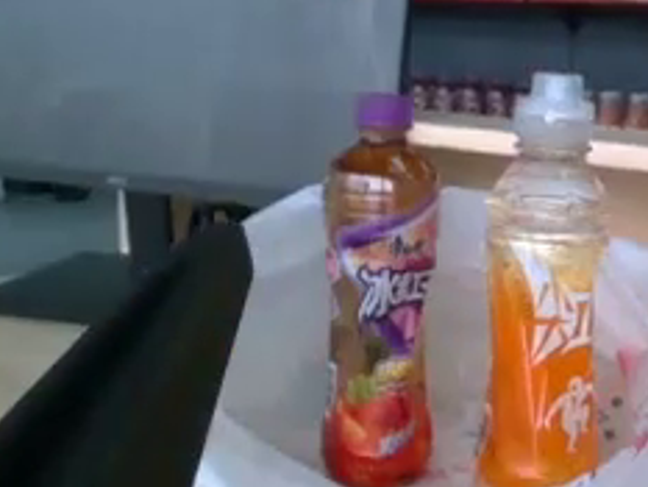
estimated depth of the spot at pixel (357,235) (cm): 48
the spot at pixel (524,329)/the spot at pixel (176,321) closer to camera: spot at pixel (176,321)
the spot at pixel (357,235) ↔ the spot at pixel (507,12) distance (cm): 212
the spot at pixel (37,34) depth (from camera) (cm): 92
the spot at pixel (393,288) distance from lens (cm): 49
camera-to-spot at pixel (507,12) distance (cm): 245
